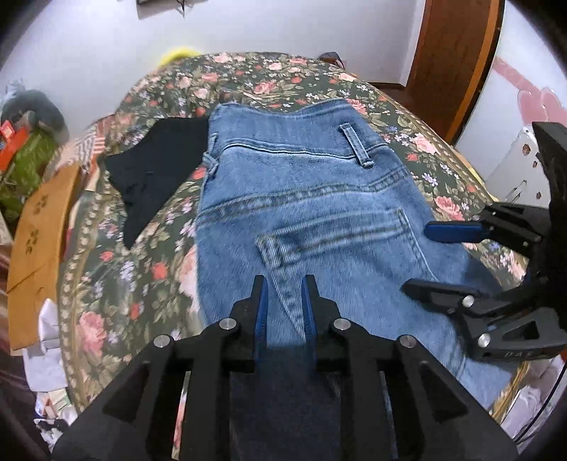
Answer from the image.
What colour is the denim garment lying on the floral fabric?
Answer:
The denim garment is blue.
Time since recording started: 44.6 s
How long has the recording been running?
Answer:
44.6 seconds
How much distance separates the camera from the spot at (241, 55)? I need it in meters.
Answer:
About 0.503 m
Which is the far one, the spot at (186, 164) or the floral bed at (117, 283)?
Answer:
The spot at (186, 164)
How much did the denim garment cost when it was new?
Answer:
I can't tell its price from the photo.
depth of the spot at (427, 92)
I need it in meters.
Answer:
About 1.413 m
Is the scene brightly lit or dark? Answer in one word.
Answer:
Bright
